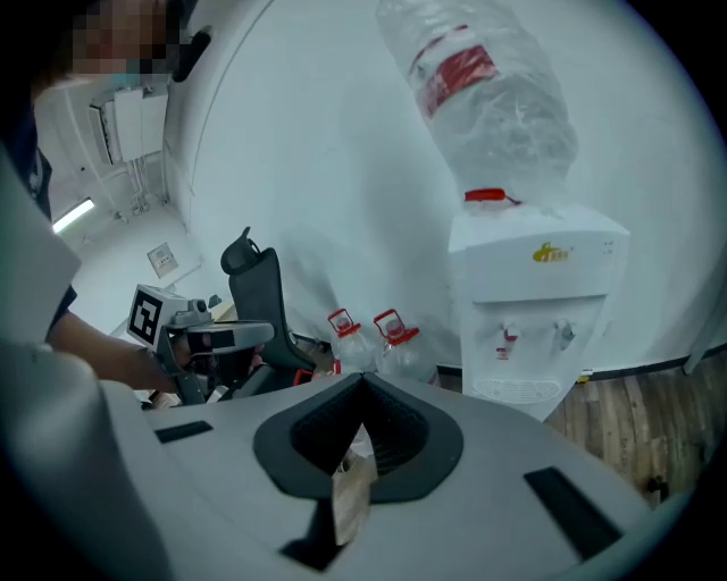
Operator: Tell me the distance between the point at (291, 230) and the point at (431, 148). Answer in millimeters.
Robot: about 750 mm
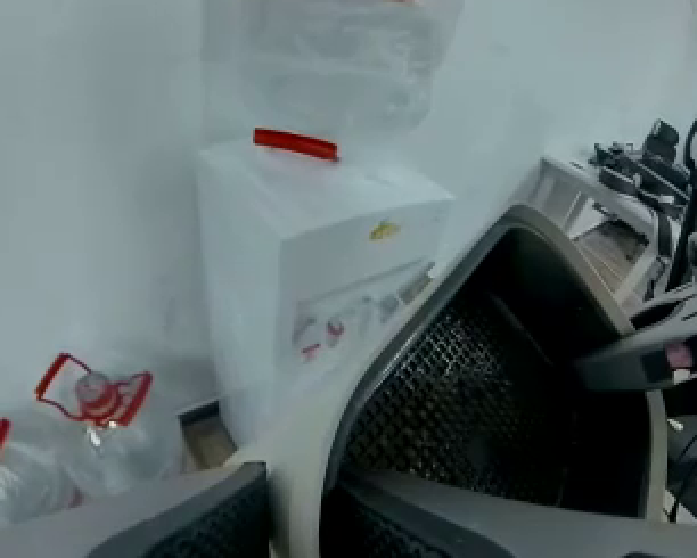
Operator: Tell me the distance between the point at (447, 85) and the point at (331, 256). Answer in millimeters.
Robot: about 610 mm
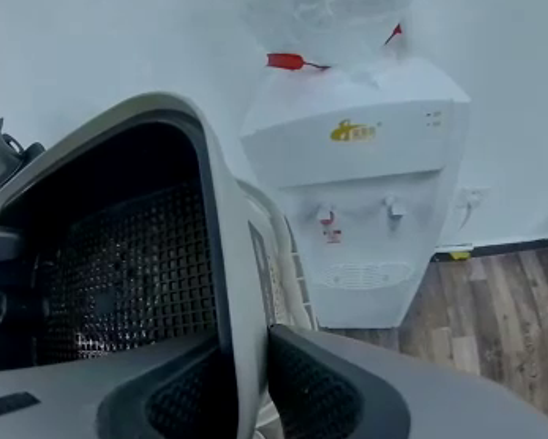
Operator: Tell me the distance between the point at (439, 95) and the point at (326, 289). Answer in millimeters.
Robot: about 497 mm
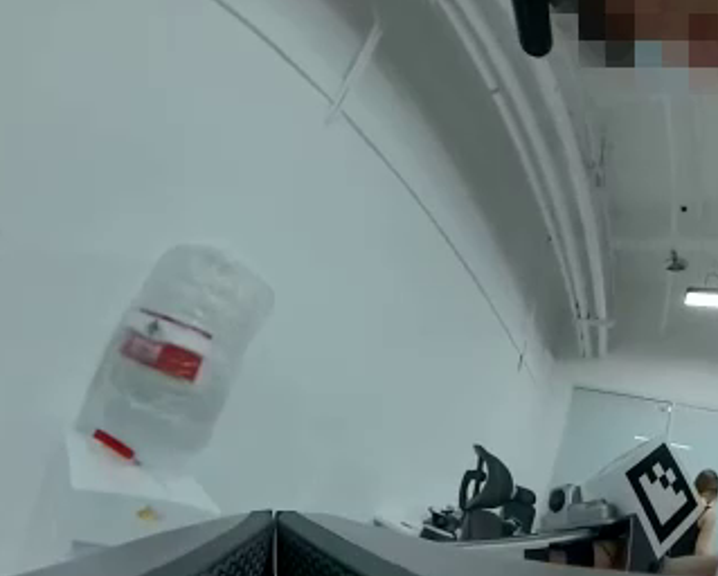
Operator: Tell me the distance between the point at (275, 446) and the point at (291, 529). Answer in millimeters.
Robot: about 1000 mm
